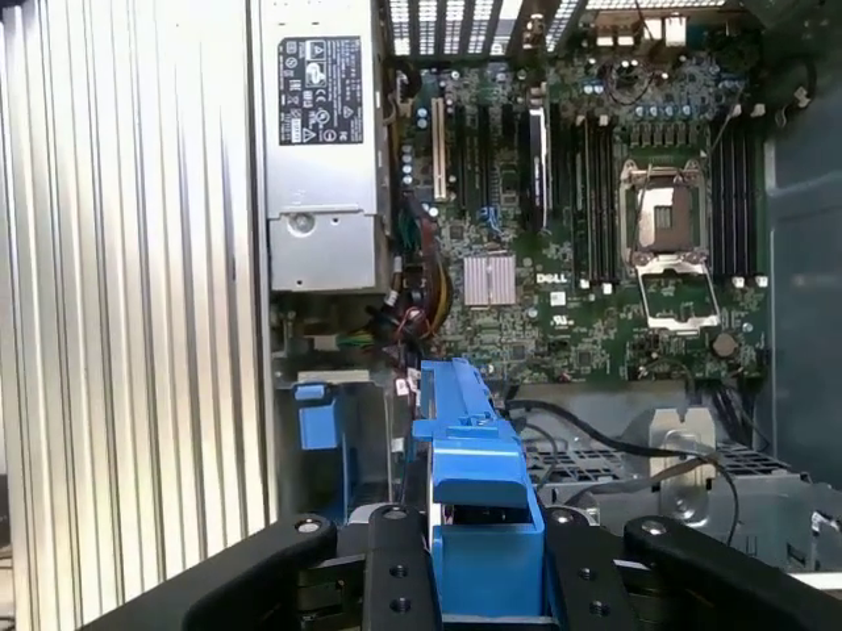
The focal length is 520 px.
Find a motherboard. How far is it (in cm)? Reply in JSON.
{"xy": [595, 200], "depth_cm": 45.7}
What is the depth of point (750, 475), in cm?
38.9
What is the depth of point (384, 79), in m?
0.394
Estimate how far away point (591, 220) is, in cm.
45.7
